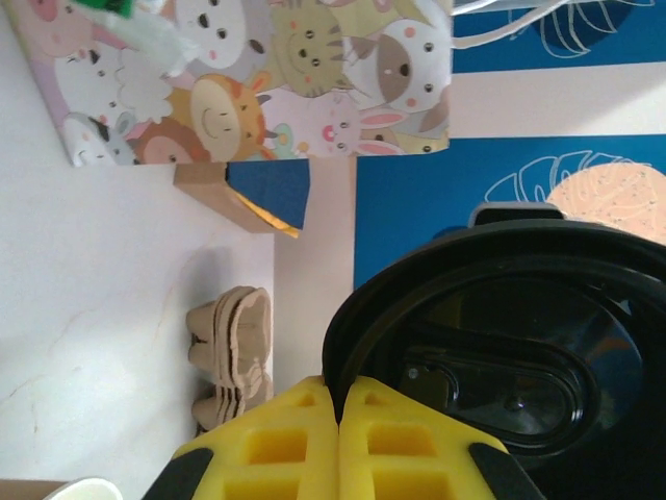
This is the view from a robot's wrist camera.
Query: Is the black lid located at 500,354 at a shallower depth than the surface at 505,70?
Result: yes
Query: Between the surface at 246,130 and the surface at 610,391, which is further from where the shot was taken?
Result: surface at 246,130
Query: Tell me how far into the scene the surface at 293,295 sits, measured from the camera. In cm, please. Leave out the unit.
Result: 78.0
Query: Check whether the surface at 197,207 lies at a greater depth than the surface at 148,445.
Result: yes
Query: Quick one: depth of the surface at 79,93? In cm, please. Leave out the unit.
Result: 26.4
